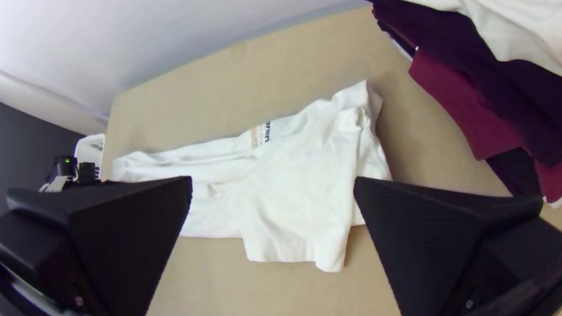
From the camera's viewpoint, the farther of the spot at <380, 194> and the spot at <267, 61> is the spot at <267, 61>.
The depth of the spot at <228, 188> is 41.7 cm.
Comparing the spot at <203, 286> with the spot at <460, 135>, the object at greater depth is the spot at <203, 286>.
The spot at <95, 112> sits 101.6 cm from the camera.
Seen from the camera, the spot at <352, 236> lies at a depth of 31.0 cm.
